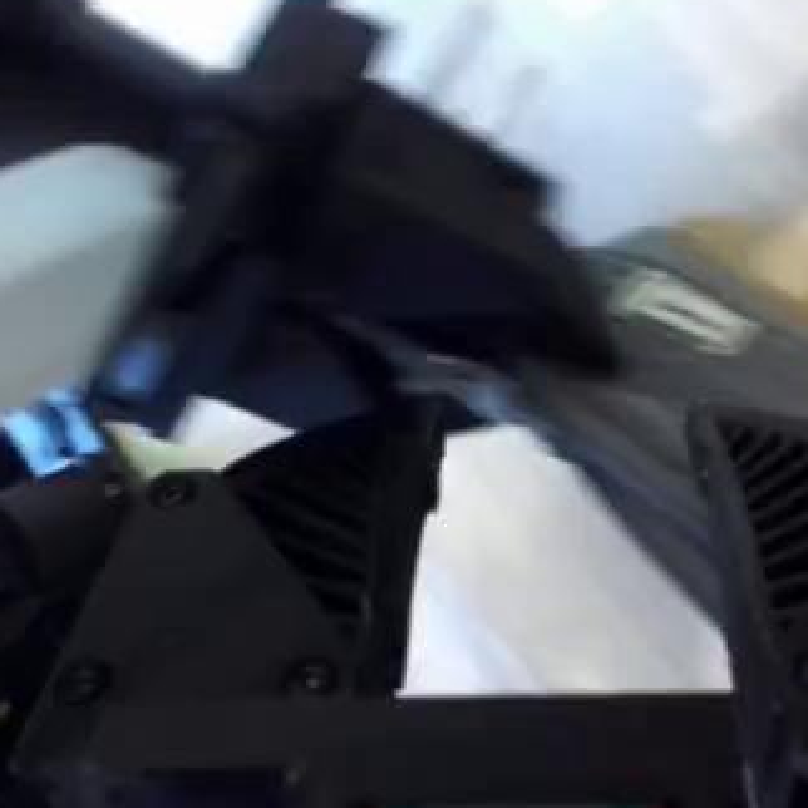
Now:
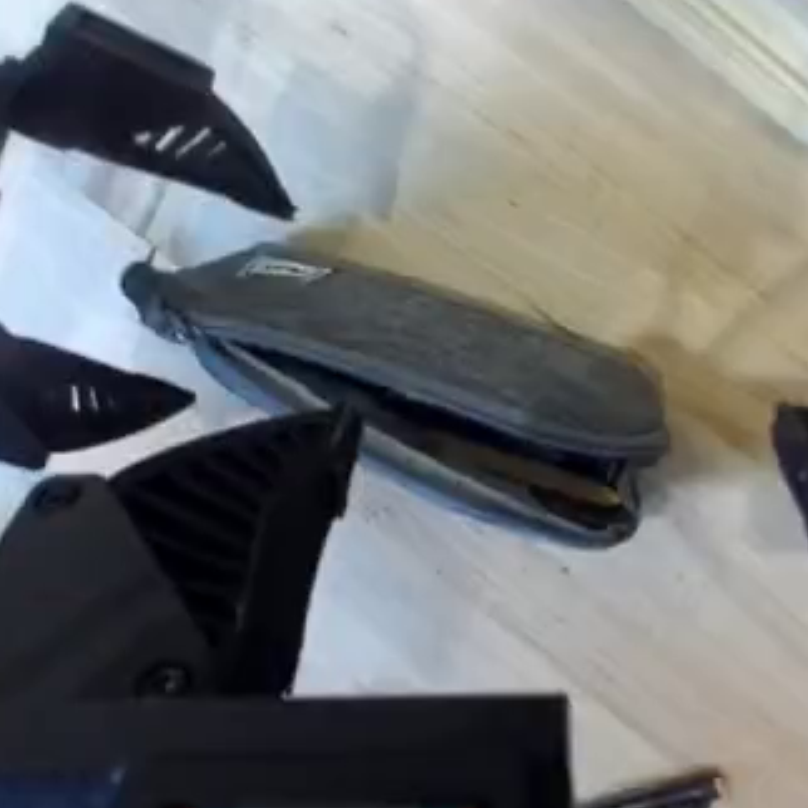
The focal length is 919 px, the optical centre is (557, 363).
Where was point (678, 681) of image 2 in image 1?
out of view
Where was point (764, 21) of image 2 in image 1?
out of view
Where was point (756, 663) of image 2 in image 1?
out of view
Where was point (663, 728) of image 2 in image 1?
out of view
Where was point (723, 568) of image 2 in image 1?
out of view
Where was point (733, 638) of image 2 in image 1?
out of view
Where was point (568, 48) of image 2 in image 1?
out of view
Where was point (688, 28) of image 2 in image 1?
out of view
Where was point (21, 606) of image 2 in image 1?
on the gripper
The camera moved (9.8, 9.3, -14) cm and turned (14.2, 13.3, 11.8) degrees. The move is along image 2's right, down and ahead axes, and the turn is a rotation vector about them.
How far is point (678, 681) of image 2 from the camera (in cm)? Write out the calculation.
Match in image 1: out of view, so can't triangulate
Estimated depth: about 42.2 cm
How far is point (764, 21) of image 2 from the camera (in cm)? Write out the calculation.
Match in image 1: out of view, so can't triangulate
Estimated depth: about 36.0 cm
